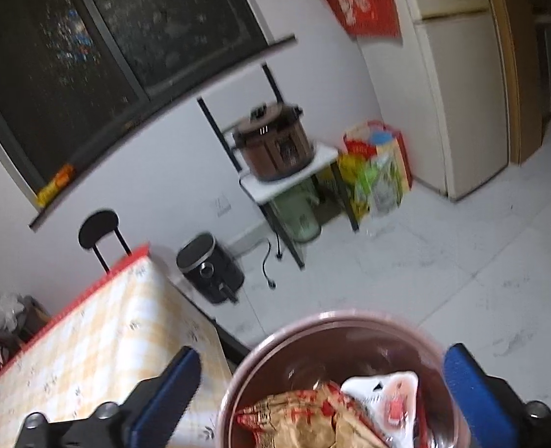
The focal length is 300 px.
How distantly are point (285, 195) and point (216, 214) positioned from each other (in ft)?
1.38

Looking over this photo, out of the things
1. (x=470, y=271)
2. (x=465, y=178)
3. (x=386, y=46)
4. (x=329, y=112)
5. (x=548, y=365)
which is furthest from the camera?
(x=329, y=112)

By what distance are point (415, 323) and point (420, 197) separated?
0.71m

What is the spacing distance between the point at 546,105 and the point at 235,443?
2348mm

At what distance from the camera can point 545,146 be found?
1.24 m

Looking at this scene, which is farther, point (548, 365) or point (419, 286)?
point (419, 286)

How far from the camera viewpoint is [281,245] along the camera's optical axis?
5.260 ft

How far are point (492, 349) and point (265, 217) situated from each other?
4.052 feet

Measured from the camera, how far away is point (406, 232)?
1.28 metres

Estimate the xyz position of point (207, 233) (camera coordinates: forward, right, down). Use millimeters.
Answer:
(1505, -341, 41)

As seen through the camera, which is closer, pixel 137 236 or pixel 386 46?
pixel 386 46

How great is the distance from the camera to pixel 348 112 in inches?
60.91

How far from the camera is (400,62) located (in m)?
1.05

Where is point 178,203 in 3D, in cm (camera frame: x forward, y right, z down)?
(147.0, -48.9, -11.0)

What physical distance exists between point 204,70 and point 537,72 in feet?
5.60

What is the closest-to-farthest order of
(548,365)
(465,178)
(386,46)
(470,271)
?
(548,365) → (470,271) → (386,46) → (465,178)

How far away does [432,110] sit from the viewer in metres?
1.06

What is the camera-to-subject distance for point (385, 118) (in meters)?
1.45

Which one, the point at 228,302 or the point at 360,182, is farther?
the point at 228,302

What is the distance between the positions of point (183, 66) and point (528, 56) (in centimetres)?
168.7

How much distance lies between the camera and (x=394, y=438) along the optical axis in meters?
0.24

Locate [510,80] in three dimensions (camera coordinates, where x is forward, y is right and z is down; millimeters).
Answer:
(986, 1047, -726)

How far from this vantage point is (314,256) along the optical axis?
1435 millimetres
